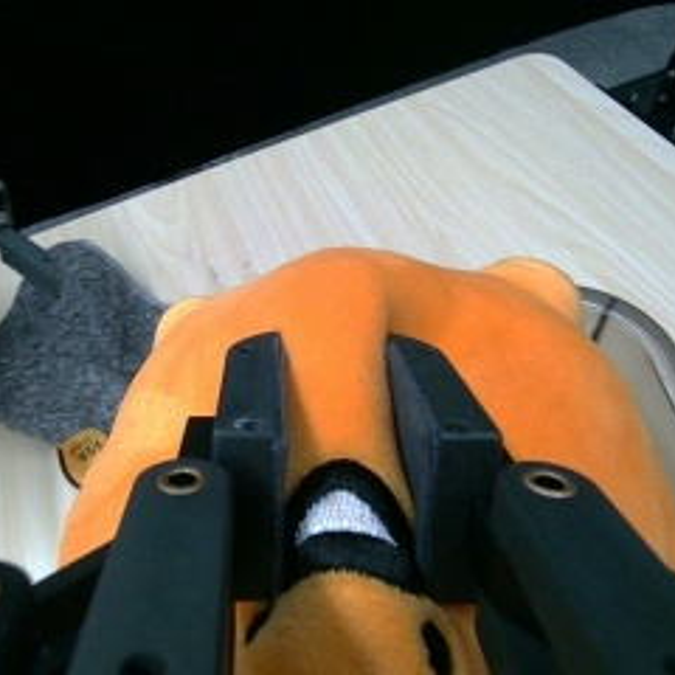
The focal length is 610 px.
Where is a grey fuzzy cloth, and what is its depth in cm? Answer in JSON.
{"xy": [43, 375], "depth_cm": 36.3}
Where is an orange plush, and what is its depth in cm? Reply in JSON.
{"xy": [350, 622], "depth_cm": 7.0}
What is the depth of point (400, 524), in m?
0.082
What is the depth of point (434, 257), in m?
0.414
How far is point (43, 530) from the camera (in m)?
0.348
